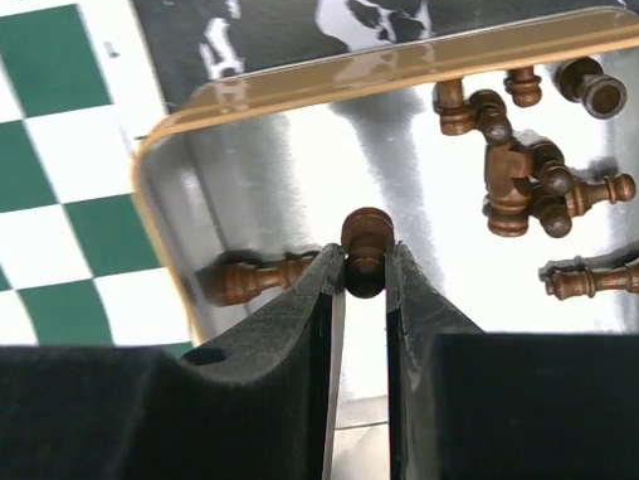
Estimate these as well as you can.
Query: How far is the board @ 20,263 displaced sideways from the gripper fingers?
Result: Left 155 mm
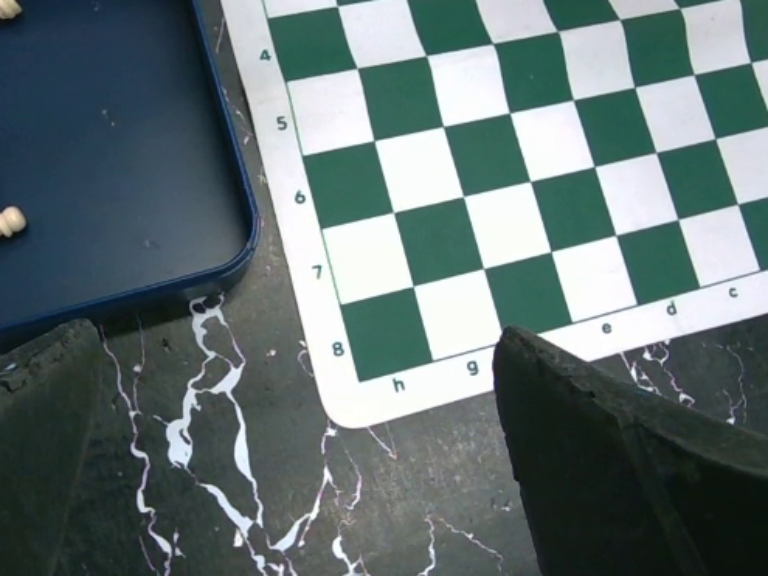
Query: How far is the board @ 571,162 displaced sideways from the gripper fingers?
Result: Right 138 mm
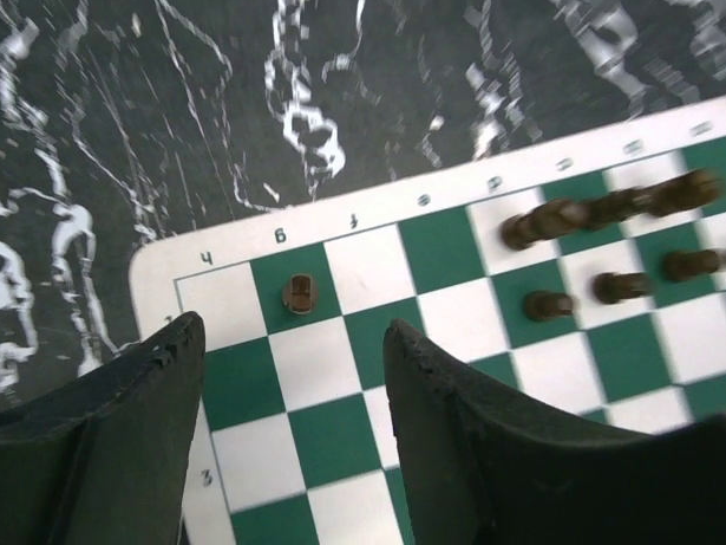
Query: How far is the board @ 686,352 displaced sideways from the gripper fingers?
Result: Right 189 mm
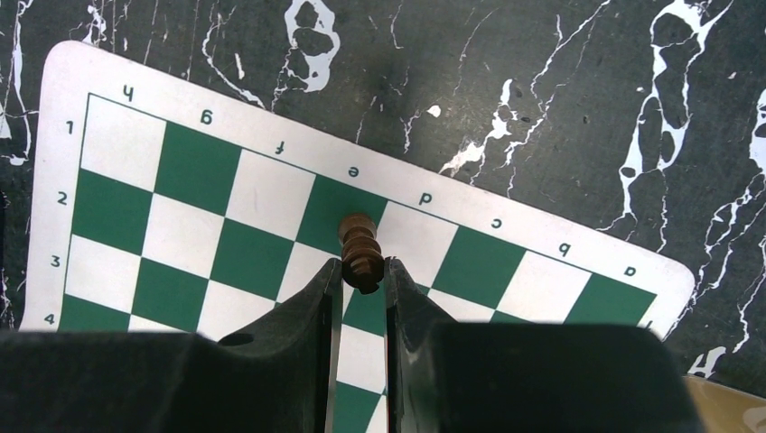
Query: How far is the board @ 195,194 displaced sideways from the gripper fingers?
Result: Left 84 mm
